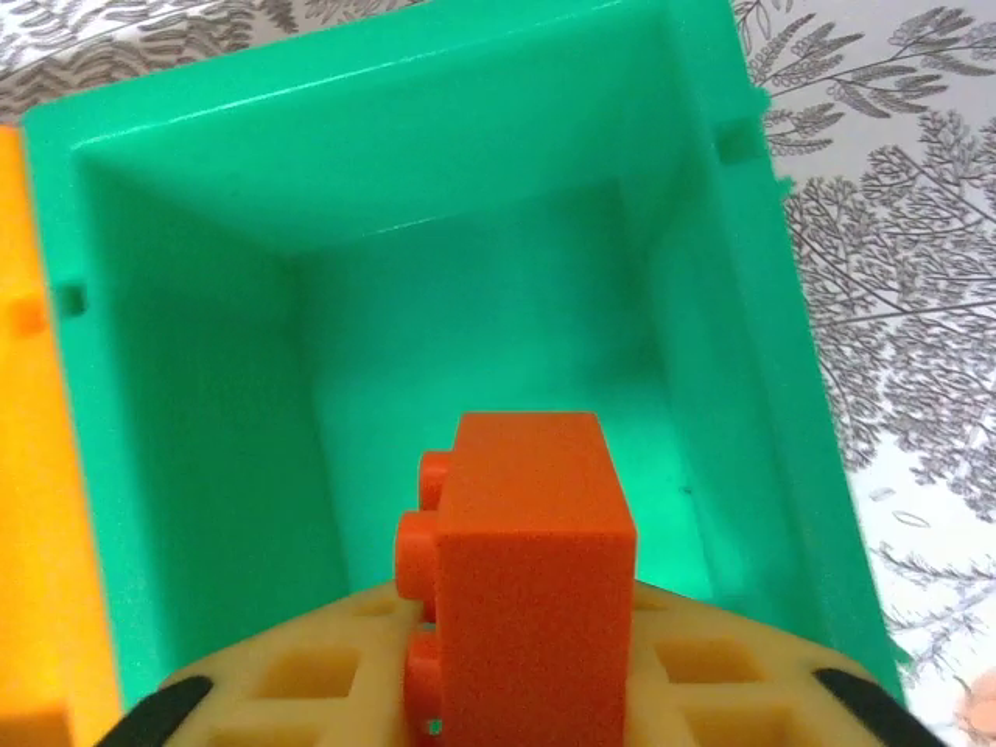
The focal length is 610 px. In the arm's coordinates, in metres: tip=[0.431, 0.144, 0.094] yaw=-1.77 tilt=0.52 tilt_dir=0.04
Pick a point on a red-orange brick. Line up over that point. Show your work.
Red-orange brick: at (529, 545)
Spot straight below the gripper: (510, 604)
Offset right in the picture ≈ 0.007 m
Offset up in the picture ≈ 0.017 m
Picture right, in the arm's axes = (cos(yaw), sin(yaw)) = (cos(-1.77), sin(-1.77)) = (-0.198, -0.980)
Picture up, in the arm's axes = (-sin(yaw), cos(yaw)) = (0.980, -0.198)
Move = offset right × picture right + offset up × picture up = 0.007 × (-0.198, -0.980) + 0.017 × (0.980, -0.198) = (0.015, -0.010) m
Target = tip + move = (0.431, 0.144) + (0.015, -0.010) = (0.446, 0.134) m
Length of the move = √(0.015² + (-0.010)²) = 0.018 m
Lined up already (within 0.02 m)? 0.018 < 0.02, so yes
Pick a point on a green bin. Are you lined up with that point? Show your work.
Green bin: at (203, 389)
Spot straight below the gripper: (510, 604)
Offset right in the picture ≈ -0.065 m
Offset up in the picture ≈ 0.035 m
Picture right, in the arm's axes = (cos(yaw), sin(yaw)) = (cos(-1.77), sin(-1.77)) = (-0.198, -0.980)
Picture up, in the arm's axes = (-sin(yaw), cos(yaw)) = (0.980, -0.198)
Move = offset right × picture right + offset up × picture up = -0.065 × (-0.198, -0.980) + 0.035 × (0.980, -0.198) = (0.047, 0.057) m
Target = tip + move = (0.431, 0.144) + (0.047, 0.057) = (0.478, 0.201) m
Length of the move = √(0.047² + 0.057²) = 0.074 m
Lined up (within 0.02 m)? 0.074 ≥ 0.02, so no
